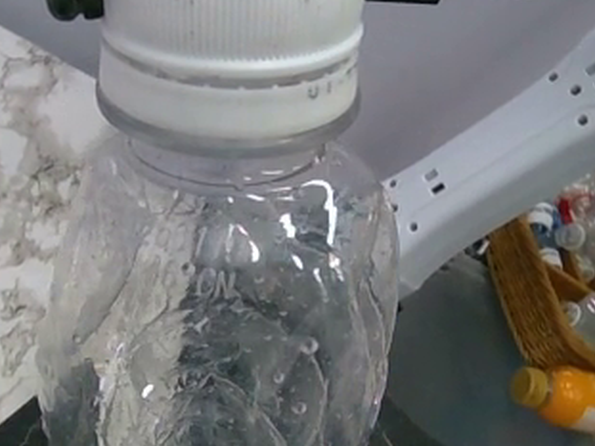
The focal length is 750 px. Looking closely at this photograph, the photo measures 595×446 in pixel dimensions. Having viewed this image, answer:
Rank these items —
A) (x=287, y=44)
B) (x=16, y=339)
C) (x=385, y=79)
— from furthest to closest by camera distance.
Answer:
(x=385, y=79)
(x=16, y=339)
(x=287, y=44)

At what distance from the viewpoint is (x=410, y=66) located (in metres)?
0.756

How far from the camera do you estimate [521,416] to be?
780 mm

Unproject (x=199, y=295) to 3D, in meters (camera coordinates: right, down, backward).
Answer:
(-0.011, 0.009, -0.087)

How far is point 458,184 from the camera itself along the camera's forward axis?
0.449m

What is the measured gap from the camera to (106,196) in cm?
9.0

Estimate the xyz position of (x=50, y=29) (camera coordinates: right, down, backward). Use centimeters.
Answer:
(-22.9, -17.8, -69.9)

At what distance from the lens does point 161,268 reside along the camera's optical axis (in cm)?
8.6

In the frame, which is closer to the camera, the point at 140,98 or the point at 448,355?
the point at 140,98

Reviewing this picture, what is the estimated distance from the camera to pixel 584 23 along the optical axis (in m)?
0.744

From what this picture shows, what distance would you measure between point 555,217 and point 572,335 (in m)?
0.211

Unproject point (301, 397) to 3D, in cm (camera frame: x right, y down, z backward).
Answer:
(0.0, 2.2, -9.3)

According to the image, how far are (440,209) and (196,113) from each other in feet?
1.258

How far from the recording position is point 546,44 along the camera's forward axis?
753 millimetres

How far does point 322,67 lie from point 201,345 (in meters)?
0.034

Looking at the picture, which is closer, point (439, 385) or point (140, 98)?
point (140, 98)

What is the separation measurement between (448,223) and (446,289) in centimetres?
40.9

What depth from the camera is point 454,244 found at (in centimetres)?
46.8

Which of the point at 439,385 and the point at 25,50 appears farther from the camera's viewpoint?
the point at 439,385

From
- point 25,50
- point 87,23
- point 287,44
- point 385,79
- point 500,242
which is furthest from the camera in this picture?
point 500,242

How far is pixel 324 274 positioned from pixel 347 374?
0.014 metres

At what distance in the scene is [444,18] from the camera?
72.5cm

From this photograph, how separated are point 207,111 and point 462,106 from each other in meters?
0.742
